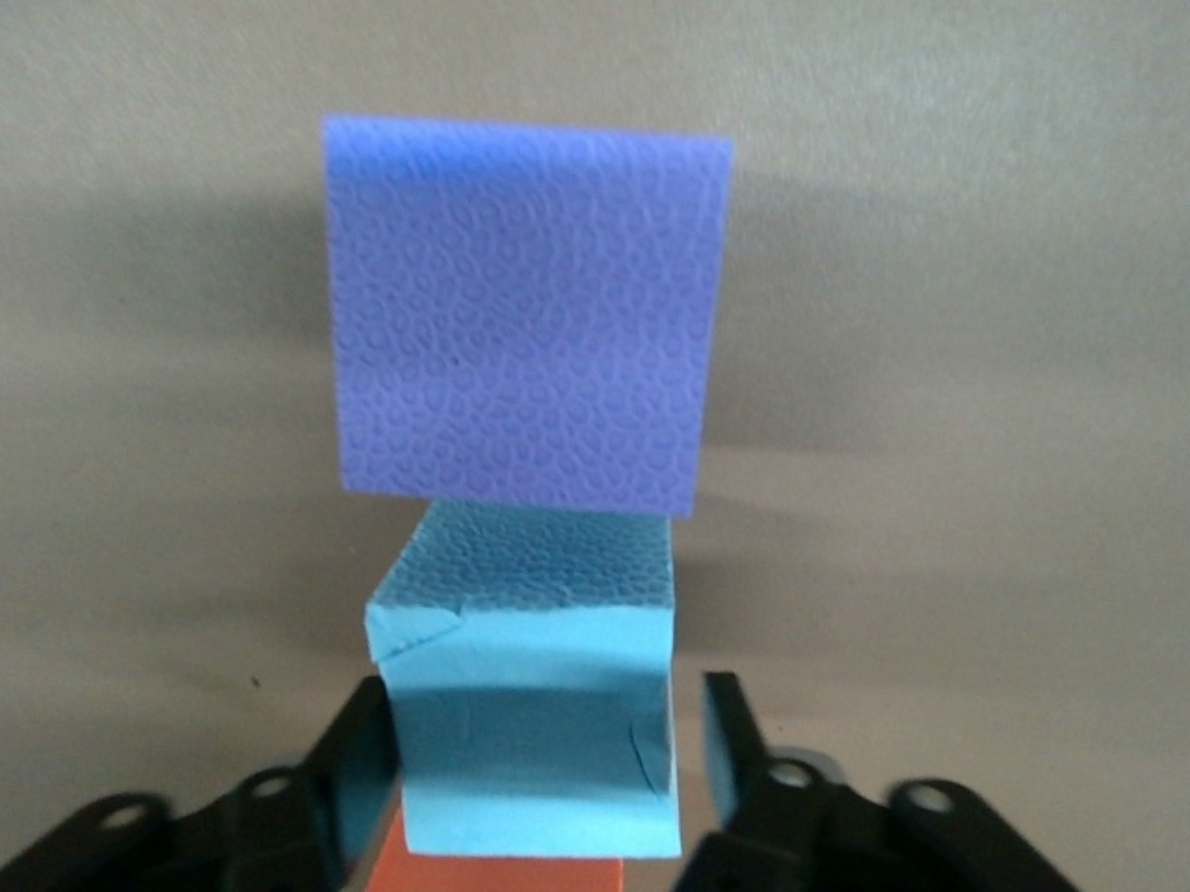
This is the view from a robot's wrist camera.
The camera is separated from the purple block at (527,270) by 0.109 m.
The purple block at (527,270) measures 0.059 m across.
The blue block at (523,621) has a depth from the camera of 0.128 m.
